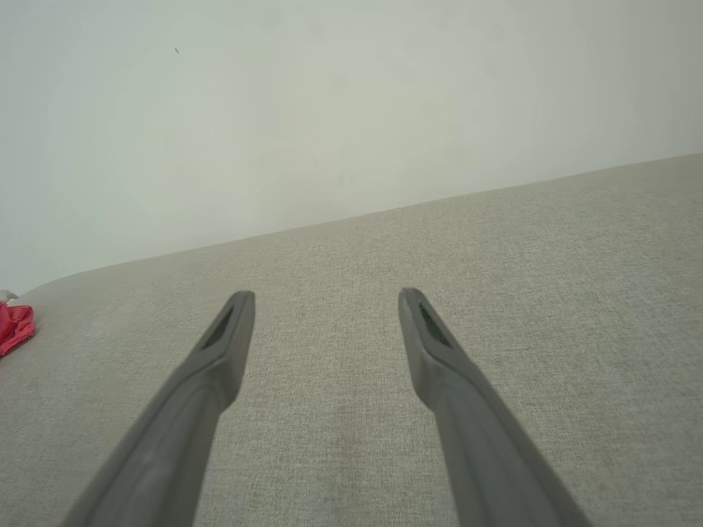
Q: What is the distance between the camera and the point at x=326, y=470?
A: about 17 cm
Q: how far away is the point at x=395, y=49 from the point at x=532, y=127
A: about 22 cm
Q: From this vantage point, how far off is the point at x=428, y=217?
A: about 38 cm
